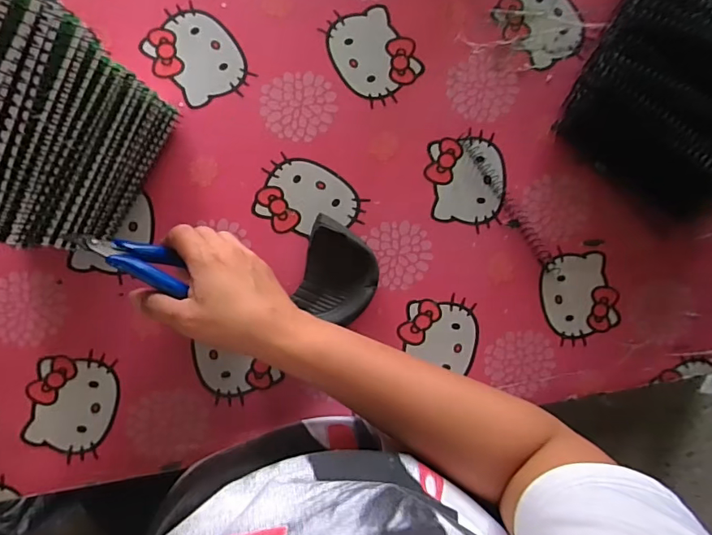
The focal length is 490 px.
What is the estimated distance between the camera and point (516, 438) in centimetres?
33.1

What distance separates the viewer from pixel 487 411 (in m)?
0.343

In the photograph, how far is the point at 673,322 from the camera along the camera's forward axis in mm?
467

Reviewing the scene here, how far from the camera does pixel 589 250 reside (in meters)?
0.460

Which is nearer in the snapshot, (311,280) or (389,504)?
(389,504)

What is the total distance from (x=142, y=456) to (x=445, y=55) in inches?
17.57

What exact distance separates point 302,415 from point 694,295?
38.8cm

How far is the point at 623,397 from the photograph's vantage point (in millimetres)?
1033

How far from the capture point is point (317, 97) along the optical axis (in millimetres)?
439

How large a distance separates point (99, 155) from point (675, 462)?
1.563 meters

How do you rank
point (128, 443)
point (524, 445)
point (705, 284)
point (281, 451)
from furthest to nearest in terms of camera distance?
point (705, 284)
point (128, 443)
point (281, 451)
point (524, 445)

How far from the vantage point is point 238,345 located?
33.6 centimetres

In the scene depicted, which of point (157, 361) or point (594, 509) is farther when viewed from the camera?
point (157, 361)

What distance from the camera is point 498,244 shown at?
45.1cm

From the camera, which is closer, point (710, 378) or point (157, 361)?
point (157, 361)

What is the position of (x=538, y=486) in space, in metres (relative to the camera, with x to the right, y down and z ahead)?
(0.108, 0.129, 0.288)

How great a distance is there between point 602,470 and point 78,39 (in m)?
0.390

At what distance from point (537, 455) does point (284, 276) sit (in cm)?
24.5

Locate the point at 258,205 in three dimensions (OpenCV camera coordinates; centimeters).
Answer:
(-8.6, -5.5, 43.2)

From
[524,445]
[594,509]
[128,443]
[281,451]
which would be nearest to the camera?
[594,509]

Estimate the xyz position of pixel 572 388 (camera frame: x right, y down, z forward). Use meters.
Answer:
(0.203, 0.113, 0.458)

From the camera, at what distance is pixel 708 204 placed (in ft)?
1.423

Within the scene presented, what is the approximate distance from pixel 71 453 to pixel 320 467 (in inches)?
9.44
